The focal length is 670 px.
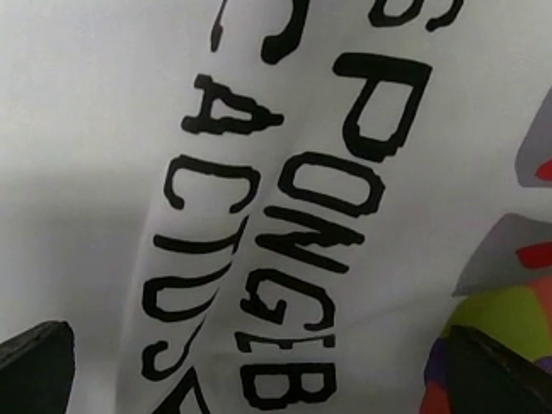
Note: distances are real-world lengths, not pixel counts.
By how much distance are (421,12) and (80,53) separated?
6.5 cm

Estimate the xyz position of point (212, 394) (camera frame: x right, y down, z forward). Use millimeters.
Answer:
(-15, 43, 151)

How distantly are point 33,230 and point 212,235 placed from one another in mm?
40

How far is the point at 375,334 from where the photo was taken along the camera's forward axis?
0.14 meters

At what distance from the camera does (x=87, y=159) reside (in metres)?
0.14

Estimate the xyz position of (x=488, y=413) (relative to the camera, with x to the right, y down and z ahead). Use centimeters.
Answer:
(3.8, 3.7, 11.6)

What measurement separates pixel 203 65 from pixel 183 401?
2.95 inches

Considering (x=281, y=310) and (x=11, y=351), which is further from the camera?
(x=281, y=310)

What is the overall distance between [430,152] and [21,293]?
0.09 meters

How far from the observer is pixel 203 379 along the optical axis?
0.492 feet

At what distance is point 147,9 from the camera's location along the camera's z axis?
0.13 meters

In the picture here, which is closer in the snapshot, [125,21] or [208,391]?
[125,21]

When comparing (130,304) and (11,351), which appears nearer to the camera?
(11,351)

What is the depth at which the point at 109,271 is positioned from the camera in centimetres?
14.6

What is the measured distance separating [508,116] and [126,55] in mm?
73

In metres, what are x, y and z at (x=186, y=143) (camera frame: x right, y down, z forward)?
(-0.018, -0.012, 0.133)

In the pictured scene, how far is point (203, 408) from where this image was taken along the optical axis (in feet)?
0.50

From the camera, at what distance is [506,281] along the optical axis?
13.6cm

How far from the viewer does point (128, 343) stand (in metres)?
0.15

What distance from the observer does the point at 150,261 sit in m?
0.14

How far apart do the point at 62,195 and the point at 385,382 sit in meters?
0.08
